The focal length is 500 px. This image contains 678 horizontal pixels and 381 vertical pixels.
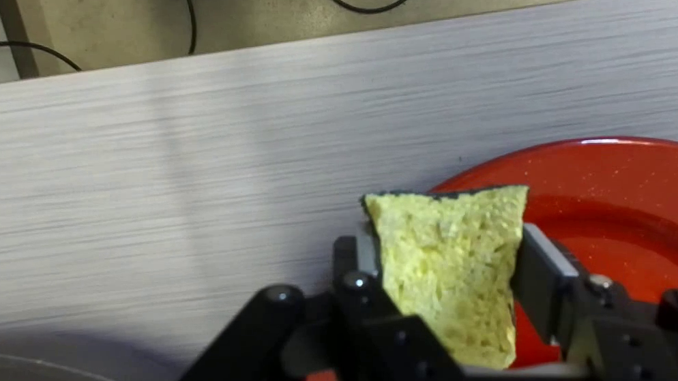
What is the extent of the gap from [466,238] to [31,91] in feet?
0.617

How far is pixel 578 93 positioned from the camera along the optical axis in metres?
0.213

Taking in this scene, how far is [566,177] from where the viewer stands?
0.203 metres

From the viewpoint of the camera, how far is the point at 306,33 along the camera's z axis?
3.562ft

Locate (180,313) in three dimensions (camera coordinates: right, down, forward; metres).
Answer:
(-0.077, 0.060, 0.245)

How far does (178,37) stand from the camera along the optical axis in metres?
1.082

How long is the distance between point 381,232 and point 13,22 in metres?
1.166

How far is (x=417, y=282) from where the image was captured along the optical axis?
15.6cm

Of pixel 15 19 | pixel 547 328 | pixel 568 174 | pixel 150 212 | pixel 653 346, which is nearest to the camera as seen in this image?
pixel 653 346

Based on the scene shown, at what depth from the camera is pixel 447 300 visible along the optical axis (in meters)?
0.157

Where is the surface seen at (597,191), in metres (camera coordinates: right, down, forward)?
(0.107, 0.000, 0.204)

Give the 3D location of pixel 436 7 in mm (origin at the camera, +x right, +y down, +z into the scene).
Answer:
(208, -393, 1073)

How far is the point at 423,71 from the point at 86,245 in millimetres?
172

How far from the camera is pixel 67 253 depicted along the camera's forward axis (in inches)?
9.28

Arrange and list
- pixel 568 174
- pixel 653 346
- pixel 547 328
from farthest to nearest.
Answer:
pixel 568 174, pixel 547 328, pixel 653 346

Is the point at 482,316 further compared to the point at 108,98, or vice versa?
the point at 108,98

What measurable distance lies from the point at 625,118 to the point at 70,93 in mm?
238

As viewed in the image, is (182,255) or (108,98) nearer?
(108,98)

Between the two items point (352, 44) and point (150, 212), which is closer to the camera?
point (352, 44)

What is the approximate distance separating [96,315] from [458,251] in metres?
0.184

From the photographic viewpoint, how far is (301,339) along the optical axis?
114 mm

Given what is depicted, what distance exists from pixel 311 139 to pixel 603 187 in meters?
0.124

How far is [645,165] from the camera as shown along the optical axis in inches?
7.88
